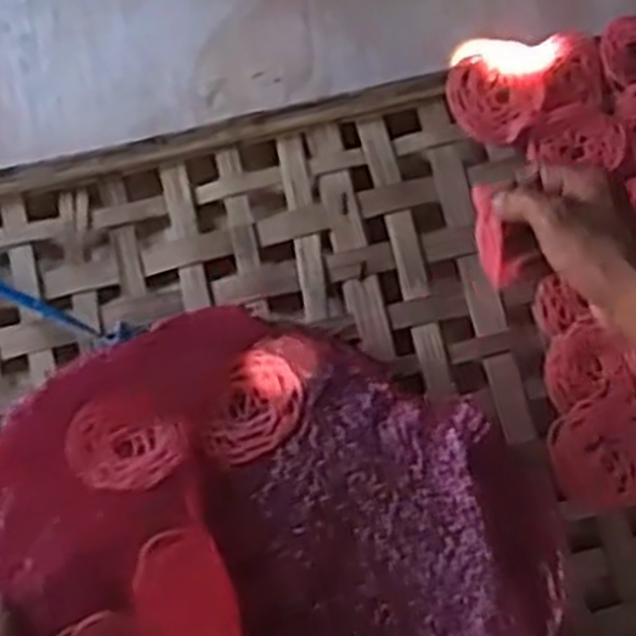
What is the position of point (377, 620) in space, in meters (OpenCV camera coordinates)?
(0.039, 0.196, 0.629)

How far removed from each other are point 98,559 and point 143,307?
212 millimetres

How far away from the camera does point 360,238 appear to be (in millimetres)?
743

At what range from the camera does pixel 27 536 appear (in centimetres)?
59.5

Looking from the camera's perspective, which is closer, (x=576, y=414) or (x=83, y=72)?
(x=576, y=414)

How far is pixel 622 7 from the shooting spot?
79.0cm

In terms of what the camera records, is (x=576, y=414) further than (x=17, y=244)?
No

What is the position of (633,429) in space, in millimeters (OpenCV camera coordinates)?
(225, 79, 682)

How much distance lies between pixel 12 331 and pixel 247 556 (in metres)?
0.250

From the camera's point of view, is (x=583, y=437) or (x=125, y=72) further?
(x=125, y=72)

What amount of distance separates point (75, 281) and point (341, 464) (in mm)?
249

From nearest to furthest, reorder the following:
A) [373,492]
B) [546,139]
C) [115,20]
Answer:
[373,492] < [546,139] < [115,20]

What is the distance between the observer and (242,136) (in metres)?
0.768

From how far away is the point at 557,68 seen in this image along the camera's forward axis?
2.450 ft

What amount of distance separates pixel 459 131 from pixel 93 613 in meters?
0.433

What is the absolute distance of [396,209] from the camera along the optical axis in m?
0.746

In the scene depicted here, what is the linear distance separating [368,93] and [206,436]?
0.292m

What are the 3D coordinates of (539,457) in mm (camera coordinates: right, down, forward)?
(157, 99, 685)

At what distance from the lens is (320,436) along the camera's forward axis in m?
0.675

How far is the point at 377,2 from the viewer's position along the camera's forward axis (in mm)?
814

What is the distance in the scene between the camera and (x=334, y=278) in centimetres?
73.6

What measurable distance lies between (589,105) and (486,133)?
0.268ft

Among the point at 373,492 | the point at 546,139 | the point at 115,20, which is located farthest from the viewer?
the point at 115,20
